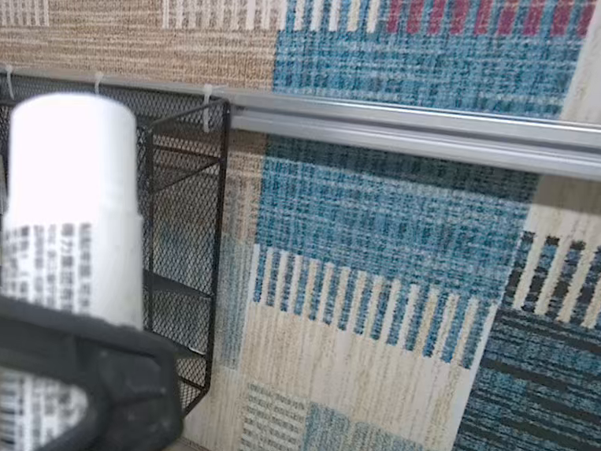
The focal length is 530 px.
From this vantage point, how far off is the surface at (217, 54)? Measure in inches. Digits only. 20.8
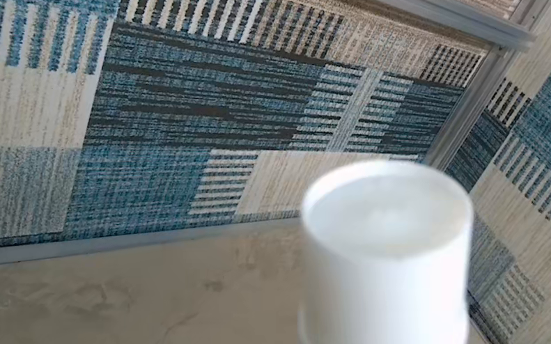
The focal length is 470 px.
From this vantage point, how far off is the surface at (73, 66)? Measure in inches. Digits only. 19.3
